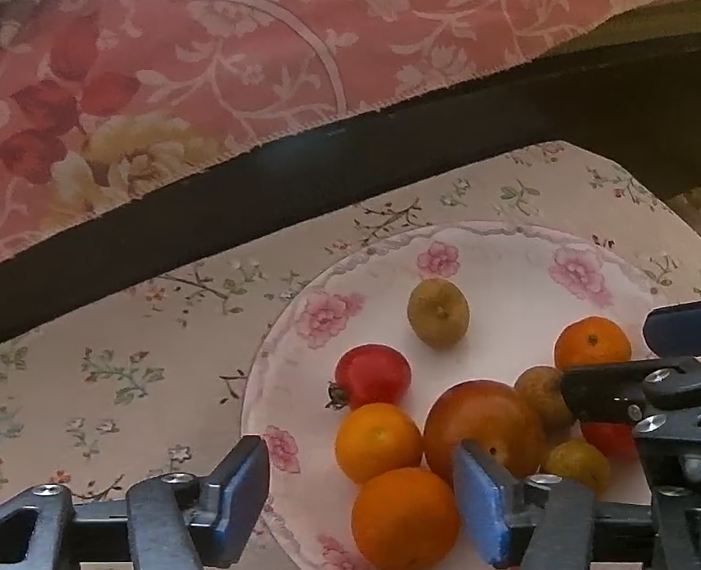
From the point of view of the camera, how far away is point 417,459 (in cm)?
19.8

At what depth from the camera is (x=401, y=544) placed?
173 mm

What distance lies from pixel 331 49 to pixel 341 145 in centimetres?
5.4

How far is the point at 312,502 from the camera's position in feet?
0.674

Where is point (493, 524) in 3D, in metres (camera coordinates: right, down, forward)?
(0.026, 0.044, 0.101)

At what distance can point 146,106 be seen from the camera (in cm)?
27.3

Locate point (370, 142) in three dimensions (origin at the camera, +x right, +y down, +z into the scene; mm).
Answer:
(11, -79, 324)

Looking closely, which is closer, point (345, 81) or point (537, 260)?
point (537, 260)

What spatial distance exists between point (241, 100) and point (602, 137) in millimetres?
256

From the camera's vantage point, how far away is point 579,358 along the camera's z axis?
21.8cm

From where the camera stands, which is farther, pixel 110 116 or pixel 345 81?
pixel 345 81

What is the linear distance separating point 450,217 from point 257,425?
0.171 meters

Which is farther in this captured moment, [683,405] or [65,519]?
[683,405]

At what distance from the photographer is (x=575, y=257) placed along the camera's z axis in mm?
255

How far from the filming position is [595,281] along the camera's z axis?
0.819 ft

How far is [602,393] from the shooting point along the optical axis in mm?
163

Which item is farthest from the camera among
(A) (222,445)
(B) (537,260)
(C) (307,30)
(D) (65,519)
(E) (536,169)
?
(E) (536,169)

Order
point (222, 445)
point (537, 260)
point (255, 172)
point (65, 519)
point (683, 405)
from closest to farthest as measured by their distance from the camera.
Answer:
point (65, 519), point (683, 405), point (222, 445), point (537, 260), point (255, 172)

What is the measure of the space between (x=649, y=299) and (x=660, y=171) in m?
0.265

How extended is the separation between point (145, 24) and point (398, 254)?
0.168 metres

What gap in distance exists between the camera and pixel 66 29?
0.808 ft

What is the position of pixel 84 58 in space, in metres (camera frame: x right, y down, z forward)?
(-0.129, -0.111, 0.254)

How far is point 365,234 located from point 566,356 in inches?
5.61
